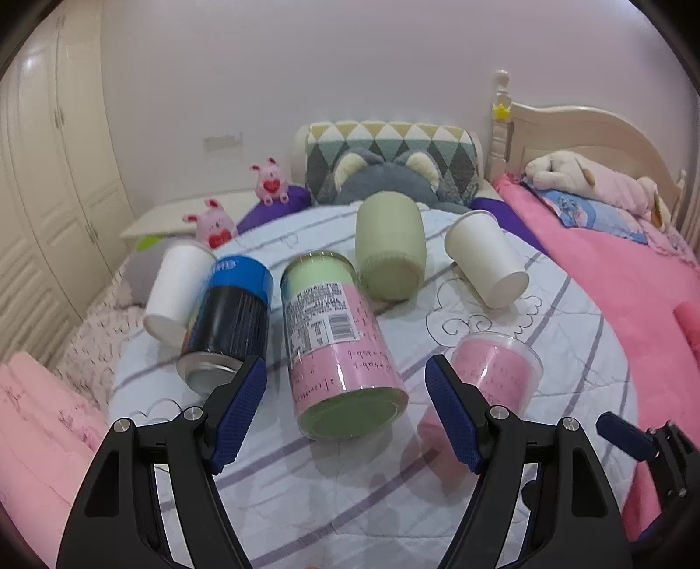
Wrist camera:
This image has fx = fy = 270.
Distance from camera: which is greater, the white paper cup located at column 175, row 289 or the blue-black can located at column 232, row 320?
The white paper cup
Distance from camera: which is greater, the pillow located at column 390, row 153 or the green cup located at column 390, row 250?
The pillow
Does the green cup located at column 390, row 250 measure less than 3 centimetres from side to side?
No
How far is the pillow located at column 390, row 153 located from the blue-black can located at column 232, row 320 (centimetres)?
90.9 centimetres
